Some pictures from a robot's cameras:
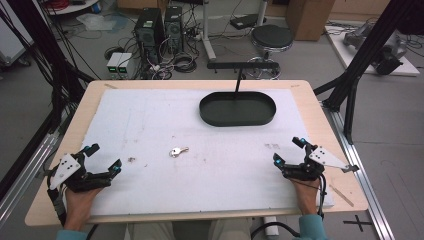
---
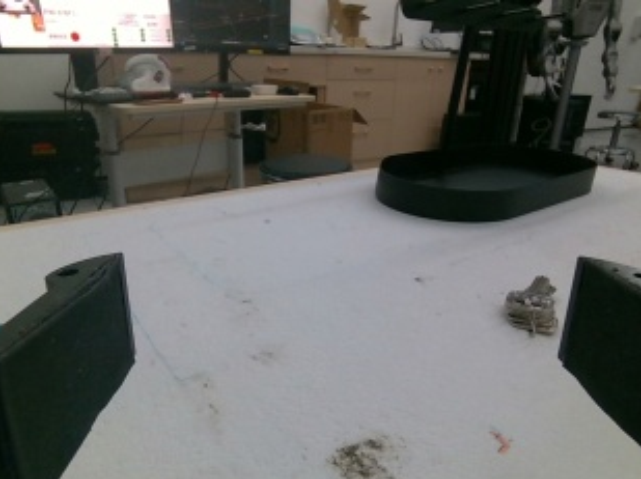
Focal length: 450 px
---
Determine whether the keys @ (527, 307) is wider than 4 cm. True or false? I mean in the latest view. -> false
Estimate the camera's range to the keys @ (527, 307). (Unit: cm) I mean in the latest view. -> The camera sees the keys @ (527, 307) at a depth of 25.3 cm.
